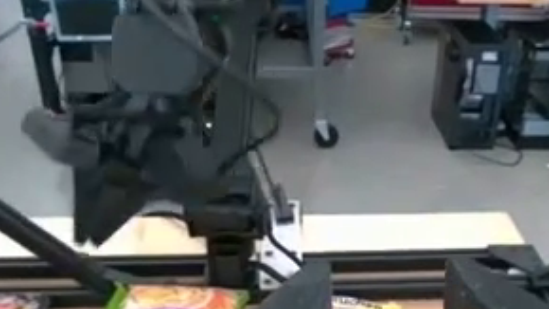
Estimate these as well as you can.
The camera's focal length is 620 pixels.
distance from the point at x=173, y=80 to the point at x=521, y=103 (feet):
9
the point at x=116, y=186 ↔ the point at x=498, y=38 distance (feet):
9
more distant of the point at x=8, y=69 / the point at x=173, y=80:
point at x=8, y=69
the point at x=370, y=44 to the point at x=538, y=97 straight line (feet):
6
